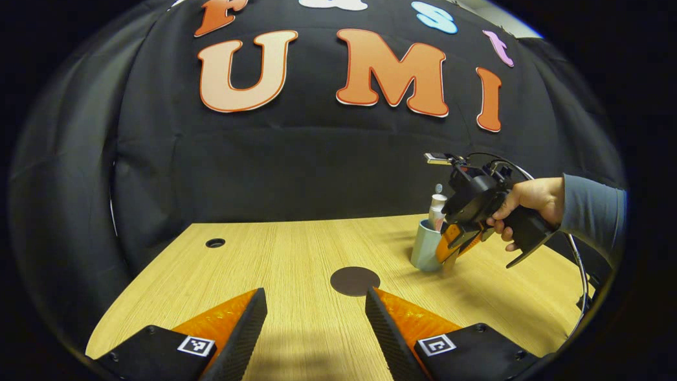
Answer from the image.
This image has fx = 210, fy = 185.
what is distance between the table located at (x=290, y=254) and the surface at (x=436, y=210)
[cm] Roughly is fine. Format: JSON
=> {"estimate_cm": 35}
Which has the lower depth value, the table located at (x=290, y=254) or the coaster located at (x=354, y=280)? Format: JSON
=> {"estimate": "coaster"}
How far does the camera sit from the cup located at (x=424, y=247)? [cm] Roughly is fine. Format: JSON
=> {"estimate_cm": 40}
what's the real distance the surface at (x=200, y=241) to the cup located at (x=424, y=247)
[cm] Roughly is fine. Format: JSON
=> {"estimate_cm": 57}
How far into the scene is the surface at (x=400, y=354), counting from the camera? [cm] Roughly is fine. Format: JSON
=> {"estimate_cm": 6}
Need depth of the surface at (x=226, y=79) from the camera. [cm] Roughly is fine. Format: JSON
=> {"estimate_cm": 45}
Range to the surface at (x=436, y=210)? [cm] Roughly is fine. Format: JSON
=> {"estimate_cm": 38}
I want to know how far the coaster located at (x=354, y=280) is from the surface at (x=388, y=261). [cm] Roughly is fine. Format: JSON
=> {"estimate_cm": 11}
